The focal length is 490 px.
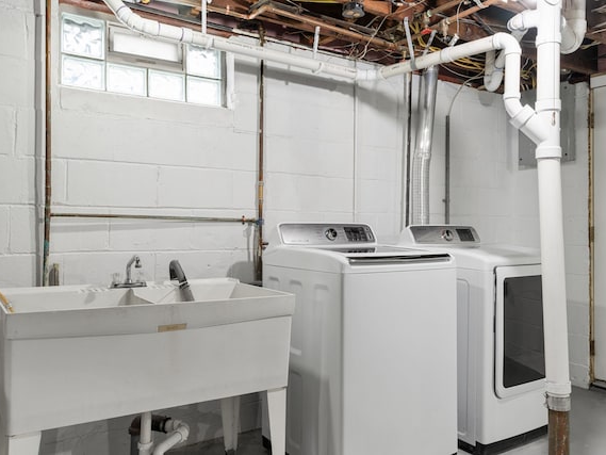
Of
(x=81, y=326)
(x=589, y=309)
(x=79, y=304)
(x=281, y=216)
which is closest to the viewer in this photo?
(x=81, y=326)

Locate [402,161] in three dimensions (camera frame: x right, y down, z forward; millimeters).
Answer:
(686, -457, 3371)

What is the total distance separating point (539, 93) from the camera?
228 cm

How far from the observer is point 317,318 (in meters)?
2.14

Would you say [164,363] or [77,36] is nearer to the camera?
[164,363]

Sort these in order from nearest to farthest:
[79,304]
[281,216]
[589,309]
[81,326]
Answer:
[81,326], [79,304], [281,216], [589,309]

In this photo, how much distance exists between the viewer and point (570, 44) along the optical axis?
2.48 metres

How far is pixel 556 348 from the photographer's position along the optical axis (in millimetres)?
2215

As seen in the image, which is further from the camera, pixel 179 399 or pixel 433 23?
pixel 433 23

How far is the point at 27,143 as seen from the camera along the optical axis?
7.04 ft

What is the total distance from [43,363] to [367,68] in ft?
8.50

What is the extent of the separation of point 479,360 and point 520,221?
6.00 feet

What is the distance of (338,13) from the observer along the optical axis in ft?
9.39

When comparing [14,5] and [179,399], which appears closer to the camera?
[179,399]

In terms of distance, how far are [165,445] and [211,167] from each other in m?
1.37

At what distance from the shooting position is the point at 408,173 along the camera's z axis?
337cm

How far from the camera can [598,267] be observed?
3489 mm

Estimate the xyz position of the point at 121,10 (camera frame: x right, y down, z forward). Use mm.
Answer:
(-797, -956, 2140)

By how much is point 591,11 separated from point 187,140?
7.61ft

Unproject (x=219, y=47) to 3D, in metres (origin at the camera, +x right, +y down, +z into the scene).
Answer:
(-0.41, -0.90, 2.42)

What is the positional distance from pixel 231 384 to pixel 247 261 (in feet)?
3.38

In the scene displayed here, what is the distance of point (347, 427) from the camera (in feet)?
6.60

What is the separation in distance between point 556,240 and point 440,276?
550 mm
